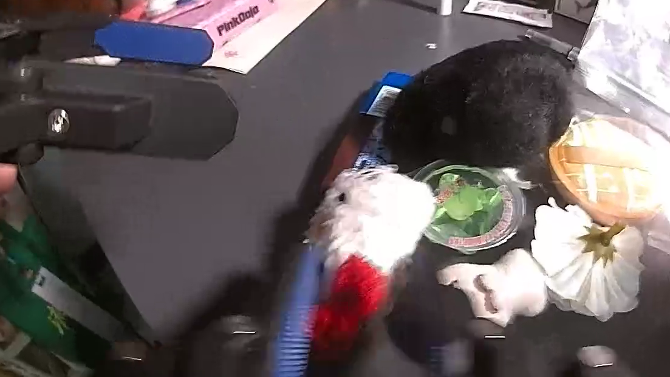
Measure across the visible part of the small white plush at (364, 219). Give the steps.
Real size ~ 3.6 cm
Edges: (324, 198), (416, 247)
Apparent size = sqrt((416 - 324)**2 + (247 - 198)**2) = 104 px
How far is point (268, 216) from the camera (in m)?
0.17
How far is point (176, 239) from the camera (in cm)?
16.7
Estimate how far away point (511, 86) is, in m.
0.13
